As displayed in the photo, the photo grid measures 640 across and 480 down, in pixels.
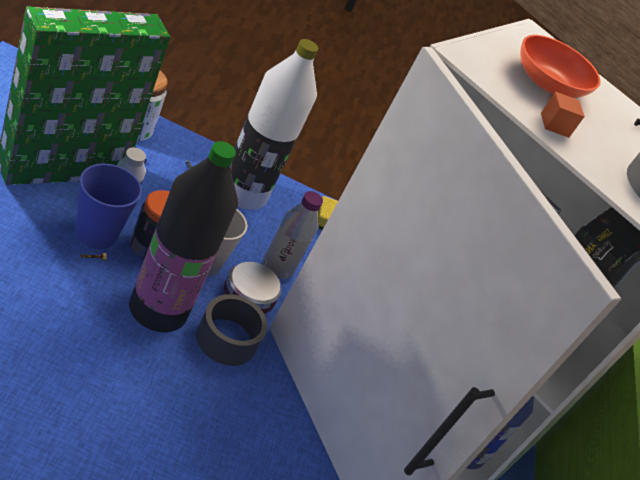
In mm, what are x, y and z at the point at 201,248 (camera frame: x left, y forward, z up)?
(153, 1166, -11)

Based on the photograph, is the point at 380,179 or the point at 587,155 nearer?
the point at 587,155

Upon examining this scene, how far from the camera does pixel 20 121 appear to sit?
1.278m

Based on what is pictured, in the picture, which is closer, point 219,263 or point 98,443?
point 98,443

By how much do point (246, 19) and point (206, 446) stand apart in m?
2.536

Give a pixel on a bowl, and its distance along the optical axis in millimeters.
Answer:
[558, 66], 1105 millimeters

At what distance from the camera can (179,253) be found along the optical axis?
46.05 inches

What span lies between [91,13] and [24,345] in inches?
18.24

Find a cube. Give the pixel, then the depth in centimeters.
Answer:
[562,114], 98.3 centimeters

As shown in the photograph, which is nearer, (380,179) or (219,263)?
(380,179)

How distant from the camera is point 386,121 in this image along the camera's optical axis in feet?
3.568

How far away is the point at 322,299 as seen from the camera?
1228 mm

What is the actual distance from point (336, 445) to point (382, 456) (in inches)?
4.10

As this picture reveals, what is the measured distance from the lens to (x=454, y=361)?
100.6 cm

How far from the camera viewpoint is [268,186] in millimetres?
1506

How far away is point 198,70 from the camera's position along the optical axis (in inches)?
121.76

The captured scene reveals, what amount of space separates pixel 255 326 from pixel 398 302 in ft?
0.991

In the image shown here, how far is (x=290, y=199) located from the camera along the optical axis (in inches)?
62.63

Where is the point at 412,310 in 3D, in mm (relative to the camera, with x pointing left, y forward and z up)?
(-109, 1064, -83)
